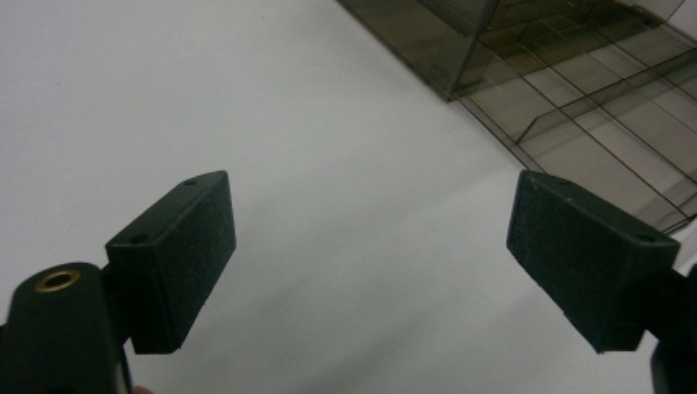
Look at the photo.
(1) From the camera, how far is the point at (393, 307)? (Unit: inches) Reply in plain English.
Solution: Along the camera's viewing axis, the point at (393, 307) is 4.8 inches out.
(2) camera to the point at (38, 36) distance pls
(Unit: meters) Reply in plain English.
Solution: Measured from the camera, the point at (38, 36) is 0.181 meters away.
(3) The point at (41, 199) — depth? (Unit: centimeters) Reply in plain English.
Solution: The depth of the point at (41, 199) is 12.8 centimeters.
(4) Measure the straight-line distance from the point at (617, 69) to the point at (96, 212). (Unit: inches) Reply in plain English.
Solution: The actual distance between the point at (617, 69) and the point at (96, 212) is close to 12.1 inches.
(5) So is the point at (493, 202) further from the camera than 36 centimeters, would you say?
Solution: No
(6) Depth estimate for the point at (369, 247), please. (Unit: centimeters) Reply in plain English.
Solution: In camera coordinates, the point at (369, 247) has a depth of 13.6 centimeters.
